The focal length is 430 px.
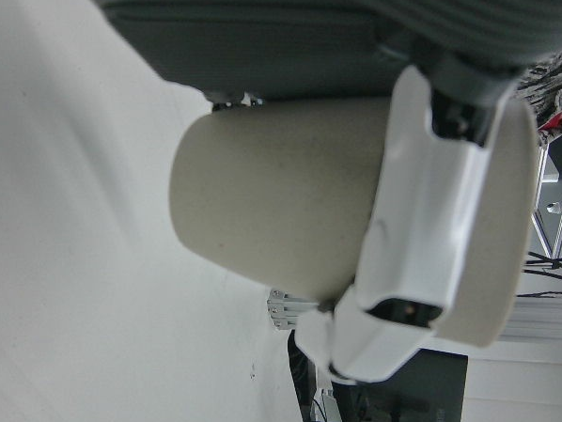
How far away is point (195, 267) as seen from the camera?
0.45 m

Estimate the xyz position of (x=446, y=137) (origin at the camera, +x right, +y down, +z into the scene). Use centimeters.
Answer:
(2.8, -1.3, 7.4)

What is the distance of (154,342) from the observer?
0.38 metres

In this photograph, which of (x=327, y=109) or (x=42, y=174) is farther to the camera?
(x=42, y=174)

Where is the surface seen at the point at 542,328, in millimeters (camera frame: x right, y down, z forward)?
(343, 154, 567)

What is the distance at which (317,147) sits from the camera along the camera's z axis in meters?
0.11

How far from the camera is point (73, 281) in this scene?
28.6 centimetres

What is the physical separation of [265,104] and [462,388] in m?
1.03

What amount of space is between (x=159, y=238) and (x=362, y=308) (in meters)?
0.32

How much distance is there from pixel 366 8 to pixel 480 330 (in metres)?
0.07

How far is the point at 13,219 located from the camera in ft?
0.80

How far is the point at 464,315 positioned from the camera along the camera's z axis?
0.316 feet

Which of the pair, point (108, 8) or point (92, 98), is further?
point (92, 98)

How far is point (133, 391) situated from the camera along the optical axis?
1.137 feet

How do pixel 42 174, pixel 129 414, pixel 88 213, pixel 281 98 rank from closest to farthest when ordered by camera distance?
pixel 281 98 → pixel 42 174 → pixel 88 213 → pixel 129 414

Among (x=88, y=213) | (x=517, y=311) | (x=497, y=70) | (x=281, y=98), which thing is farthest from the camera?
(x=517, y=311)

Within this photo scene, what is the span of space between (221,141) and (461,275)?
7.1cm

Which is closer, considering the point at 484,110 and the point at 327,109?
the point at 484,110

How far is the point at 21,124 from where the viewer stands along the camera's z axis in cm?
24.9

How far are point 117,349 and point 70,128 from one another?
0.542 feet

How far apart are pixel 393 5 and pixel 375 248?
0.140 feet

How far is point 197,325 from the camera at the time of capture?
0.45 m

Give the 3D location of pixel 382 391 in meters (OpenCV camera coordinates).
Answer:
(0.256, 0.453, 1.086)
